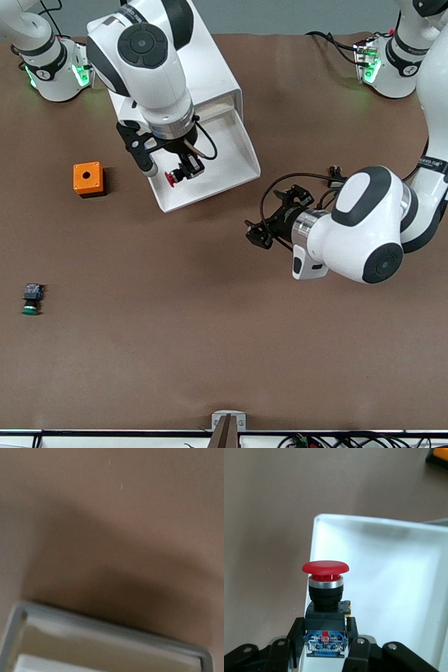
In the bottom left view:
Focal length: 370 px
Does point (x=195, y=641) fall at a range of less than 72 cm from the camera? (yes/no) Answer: yes
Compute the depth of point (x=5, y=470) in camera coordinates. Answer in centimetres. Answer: 34.0
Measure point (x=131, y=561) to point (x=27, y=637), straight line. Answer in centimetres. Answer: 19.0
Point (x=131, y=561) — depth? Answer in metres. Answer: 0.402
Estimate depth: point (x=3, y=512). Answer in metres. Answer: 0.378
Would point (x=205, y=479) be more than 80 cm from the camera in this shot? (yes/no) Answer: no
